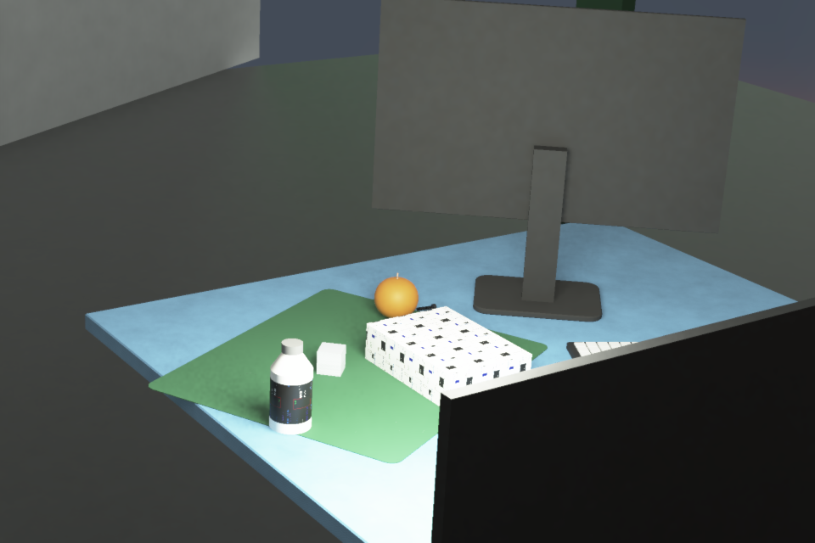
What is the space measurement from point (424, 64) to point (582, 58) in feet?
0.857

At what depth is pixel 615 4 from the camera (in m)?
3.964

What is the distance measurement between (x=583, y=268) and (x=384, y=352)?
623 mm

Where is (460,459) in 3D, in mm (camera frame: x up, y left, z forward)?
(-207, -59, 1682)

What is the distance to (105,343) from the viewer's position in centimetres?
244.6

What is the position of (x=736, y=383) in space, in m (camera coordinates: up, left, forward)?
(-0.141, -0.415, 1.924)

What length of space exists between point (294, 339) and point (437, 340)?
28.0 cm

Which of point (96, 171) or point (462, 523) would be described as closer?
point (462, 523)

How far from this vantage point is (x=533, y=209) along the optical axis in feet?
8.434

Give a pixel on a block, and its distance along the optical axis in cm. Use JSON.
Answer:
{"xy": [331, 359], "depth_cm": 230.7}

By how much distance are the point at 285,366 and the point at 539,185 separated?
0.660m

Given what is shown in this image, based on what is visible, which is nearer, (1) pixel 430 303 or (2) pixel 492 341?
(2) pixel 492 341

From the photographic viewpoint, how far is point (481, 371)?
2232 millimetres

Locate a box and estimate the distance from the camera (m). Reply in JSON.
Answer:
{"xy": [441, 351], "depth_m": 2.272}

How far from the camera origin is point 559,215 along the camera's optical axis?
257.1 cm

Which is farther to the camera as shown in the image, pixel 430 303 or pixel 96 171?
pixel 96 171

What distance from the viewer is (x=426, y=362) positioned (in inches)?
88.25

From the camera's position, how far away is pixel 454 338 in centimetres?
232.3

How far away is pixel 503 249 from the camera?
9.508ft
